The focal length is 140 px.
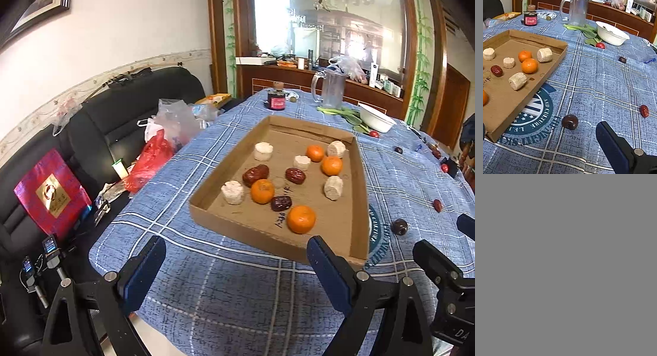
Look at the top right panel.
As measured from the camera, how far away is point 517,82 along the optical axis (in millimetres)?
244

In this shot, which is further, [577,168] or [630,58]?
[630,58]

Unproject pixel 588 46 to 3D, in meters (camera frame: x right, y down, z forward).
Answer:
(0.062, -0.131, 0.436)

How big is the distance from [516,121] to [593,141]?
131 millimetres

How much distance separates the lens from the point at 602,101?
11.28 inches

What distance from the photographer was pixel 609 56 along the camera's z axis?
1.383ft

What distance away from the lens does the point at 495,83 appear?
0.254 m

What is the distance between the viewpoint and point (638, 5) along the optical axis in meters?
0.974

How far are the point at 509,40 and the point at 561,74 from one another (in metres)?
0.225

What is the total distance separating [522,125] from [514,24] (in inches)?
18.62

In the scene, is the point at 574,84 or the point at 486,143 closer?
the point at 486,143

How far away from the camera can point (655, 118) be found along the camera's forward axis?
27.9 centimetres

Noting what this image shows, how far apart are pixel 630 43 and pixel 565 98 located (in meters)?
0.497

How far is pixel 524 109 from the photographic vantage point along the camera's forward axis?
232 millimetres

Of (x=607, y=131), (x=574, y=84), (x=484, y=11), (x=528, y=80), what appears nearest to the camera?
(x=607, y=131)

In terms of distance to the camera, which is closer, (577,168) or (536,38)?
(577,168)

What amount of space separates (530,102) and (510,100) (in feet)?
0.124

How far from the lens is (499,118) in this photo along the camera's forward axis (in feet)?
0.669

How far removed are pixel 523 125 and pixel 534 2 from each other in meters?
1.388

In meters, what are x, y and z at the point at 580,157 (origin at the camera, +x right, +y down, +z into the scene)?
(0.019, 0.102, 0.185)

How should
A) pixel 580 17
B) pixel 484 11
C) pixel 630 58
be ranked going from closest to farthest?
pixel 630 58
pixel 580 17
pixel 484 11

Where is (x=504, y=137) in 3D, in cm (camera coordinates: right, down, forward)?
(-9.6, 7.9, 18.3)

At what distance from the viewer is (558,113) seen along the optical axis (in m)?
0.243
